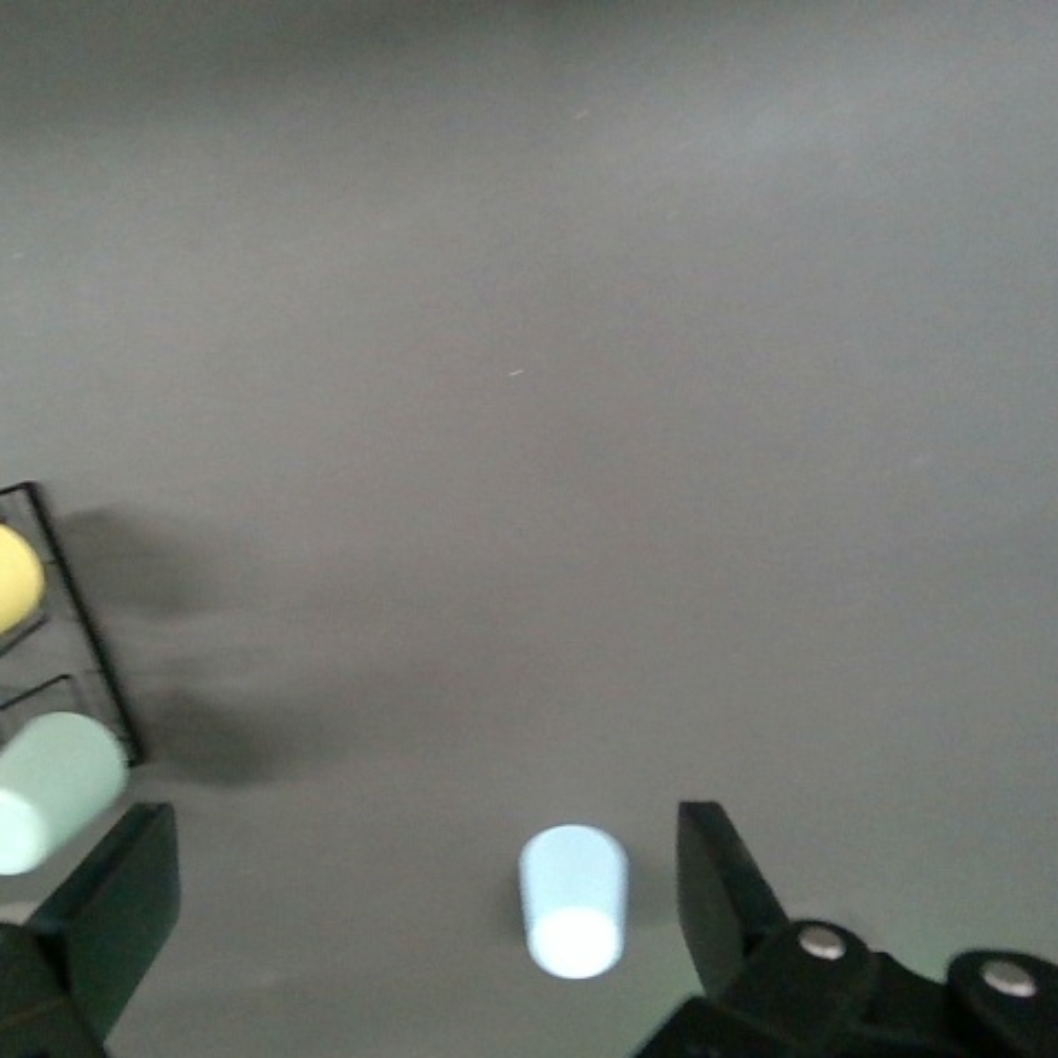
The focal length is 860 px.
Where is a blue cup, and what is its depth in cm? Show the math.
Location: (574, 900)
Opposite edges: (573, 825), (573, 979)
Span in pixels = 979 − 825 = 154 px
Actual span ≈ 10.6 cm
Depth = focal length × actual span / span in pixels = 860 × 10.6 / 154 = 59.2 cm
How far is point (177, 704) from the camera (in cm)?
64.1
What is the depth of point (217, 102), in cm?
52.4
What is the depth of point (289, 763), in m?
0.65
